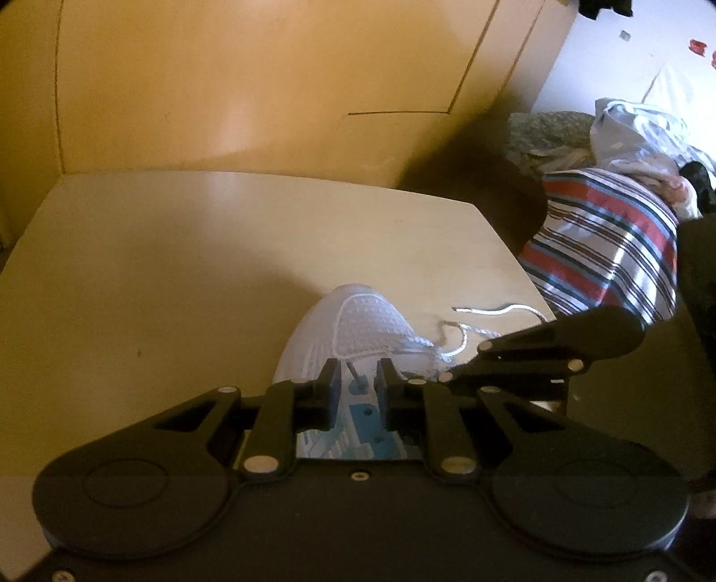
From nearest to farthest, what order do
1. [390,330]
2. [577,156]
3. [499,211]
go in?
[390,330] → [577,156] → [499,211]

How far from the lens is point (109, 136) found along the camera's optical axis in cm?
28.1

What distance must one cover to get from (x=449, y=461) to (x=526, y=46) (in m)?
1.299

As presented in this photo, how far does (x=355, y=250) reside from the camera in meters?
0.355

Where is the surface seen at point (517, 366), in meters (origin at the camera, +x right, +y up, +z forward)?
(0.074, -0.036, 0.142)

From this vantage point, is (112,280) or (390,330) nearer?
(390,330)

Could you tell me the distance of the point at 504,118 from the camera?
1.149 m

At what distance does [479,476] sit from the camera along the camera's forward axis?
54 mm

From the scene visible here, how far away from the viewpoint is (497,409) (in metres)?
0.076

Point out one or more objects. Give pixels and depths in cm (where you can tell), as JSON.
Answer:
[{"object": "striped cloth", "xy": [603, 241], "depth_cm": 46.8}, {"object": "pale wooden table", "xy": [178, 267], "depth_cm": 26.5}, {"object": "white lace", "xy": [465, 340]}]

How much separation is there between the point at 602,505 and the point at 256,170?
0.499m

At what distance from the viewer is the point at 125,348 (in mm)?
200

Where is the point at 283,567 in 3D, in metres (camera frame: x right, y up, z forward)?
(-0.011, -0.040, 0.035)

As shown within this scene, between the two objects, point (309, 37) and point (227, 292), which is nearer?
point (227, 292)

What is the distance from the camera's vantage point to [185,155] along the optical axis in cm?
36.3

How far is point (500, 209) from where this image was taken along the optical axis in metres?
1.190

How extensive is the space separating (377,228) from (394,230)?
2.4cm

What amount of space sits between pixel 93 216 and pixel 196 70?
200 millimetres
